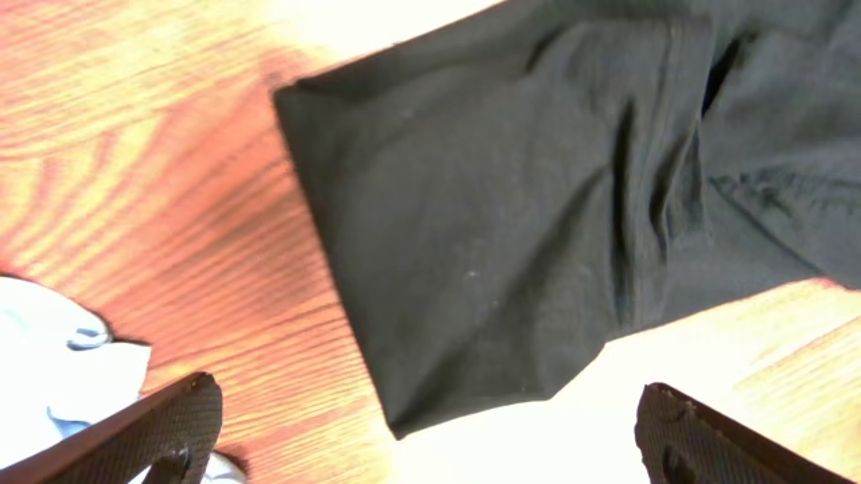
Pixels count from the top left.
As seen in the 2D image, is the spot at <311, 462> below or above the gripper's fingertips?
In the 2D image, the spot at <311, 462> is below the gripper's fingertips.

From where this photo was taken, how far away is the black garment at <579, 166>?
The image puts the black garment at <579, 166> at a depth of 25 centimetres.

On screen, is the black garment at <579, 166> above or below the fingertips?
In the image, the black garment at <579, 166> is above the fingertips.

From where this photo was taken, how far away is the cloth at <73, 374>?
The image puts the cloth at <73, 374> at a depth of 23 centimetres.

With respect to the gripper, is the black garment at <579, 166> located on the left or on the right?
The black garment at <579, 166> is positioned to the gripper's right.

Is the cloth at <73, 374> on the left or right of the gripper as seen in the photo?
To reach the cloth at <73, 374>, the hand has to go left.

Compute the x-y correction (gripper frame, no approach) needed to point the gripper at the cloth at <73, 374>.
The sideways and vertical offset from the gripper's axis to the cloth at <73, 374> is 19 centimetres left and 9 centimetres down.

